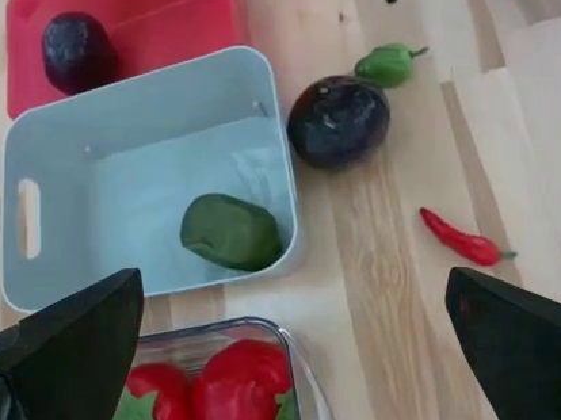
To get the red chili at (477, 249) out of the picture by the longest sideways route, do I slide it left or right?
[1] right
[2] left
2
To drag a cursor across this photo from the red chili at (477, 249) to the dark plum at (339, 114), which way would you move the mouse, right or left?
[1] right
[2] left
2
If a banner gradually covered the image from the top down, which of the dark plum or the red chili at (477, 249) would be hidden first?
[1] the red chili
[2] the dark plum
2
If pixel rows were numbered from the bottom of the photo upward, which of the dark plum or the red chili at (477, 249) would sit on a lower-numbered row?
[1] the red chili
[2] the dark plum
1
